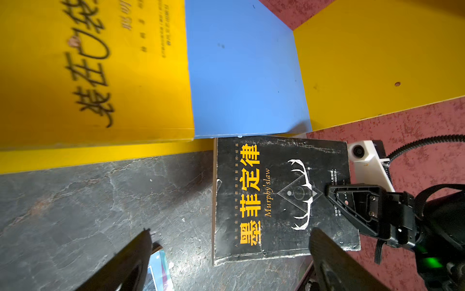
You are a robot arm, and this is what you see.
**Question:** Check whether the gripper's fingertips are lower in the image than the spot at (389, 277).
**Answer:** no

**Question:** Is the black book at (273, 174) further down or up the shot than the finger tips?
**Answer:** up

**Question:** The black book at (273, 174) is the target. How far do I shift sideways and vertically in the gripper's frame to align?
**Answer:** 5.8 cm to the right; 4.0 cm down

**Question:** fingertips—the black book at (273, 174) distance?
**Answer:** 13.3 cm

